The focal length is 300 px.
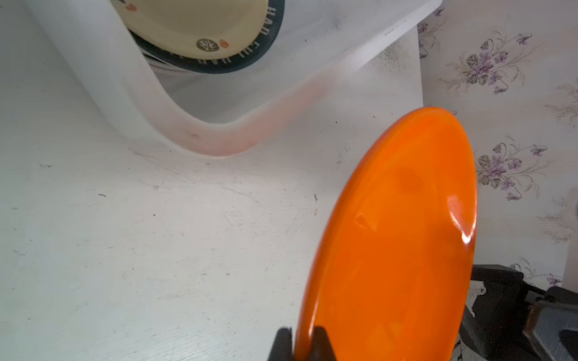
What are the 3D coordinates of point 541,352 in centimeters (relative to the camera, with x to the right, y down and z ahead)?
(12.3, 7.9, 14.1)

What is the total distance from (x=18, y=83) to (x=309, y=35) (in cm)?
32.0

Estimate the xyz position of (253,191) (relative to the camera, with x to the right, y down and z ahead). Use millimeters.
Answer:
(-39, 11, 339)

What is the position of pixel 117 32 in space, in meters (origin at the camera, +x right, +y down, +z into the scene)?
(-0.070, -0.057, 0.125)

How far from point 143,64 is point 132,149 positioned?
15.1 cm

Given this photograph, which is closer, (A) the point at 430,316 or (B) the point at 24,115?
(A) the point at 430,316

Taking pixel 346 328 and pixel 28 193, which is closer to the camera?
pixel 346 328

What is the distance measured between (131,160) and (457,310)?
261mm

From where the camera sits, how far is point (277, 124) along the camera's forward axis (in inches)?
7.07

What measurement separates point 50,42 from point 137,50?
0.513 feet

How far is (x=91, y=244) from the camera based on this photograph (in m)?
0.239

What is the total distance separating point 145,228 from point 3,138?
4.32 inches

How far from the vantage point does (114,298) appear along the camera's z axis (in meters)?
0.247

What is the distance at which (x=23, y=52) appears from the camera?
219mm

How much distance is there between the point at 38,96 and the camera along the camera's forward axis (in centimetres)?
22.3

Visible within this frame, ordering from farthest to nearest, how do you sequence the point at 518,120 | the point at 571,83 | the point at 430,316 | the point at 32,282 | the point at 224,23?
the point at 518,120, the point at 571,83, the point at 224,23, the point at 32,282, the point at 430,316

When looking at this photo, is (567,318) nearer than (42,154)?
Yes

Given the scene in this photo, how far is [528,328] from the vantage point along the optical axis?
0.466ft

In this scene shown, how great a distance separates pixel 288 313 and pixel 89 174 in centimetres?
24.8

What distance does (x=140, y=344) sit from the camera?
0.843 ft

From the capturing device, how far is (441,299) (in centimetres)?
15.9

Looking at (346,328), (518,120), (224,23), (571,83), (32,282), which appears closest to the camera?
(346,328)

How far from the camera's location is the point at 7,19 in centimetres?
21.4
